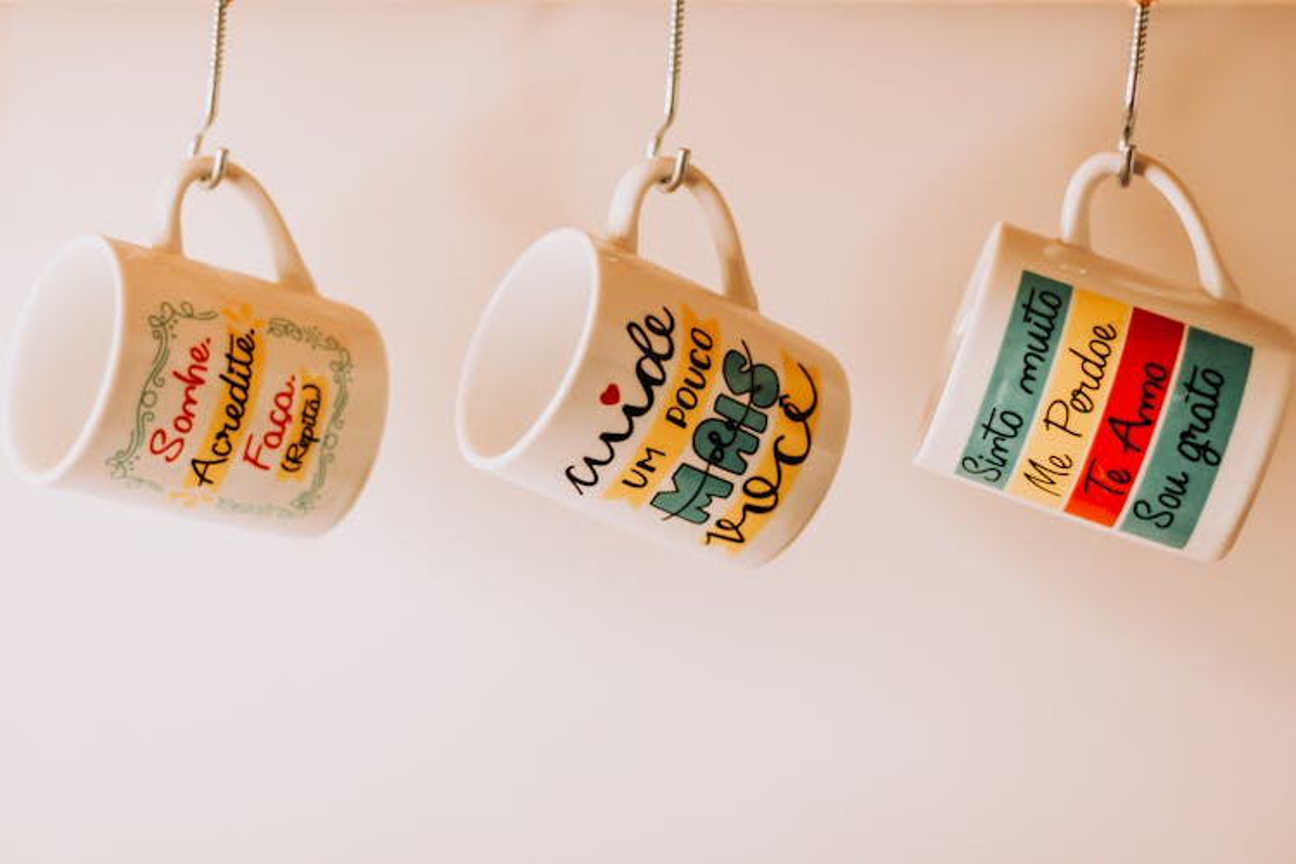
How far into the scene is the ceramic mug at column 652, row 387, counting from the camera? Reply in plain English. The camera is separated from the ceramic mug at column 652, row 387 by 71.4 centimeters.
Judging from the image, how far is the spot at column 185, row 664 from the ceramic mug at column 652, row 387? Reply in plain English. From the spot at column 185, row 664 to the ceramic mug at column 652, row 387 it is 29.5 centimeters.
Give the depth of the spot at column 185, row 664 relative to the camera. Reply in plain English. The spot at column 185, row 664 lies at roughly 91.9 centimeters from the camera.
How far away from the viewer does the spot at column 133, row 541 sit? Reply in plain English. By my estimate, the spot at column 133, row 541 is 92.8 centimeters from the camera.
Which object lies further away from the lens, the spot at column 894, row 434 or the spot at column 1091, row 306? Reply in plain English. Comparing the spot at column 894, row 434 with the spot at column 1091, row 306, the object at greater depth is the spot at column 894, row 434.
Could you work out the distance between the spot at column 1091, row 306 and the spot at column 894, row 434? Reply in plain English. The distance from the spot at column 1091, row 306 to the spot at column 894, row 434 is 13.0 centimeters.
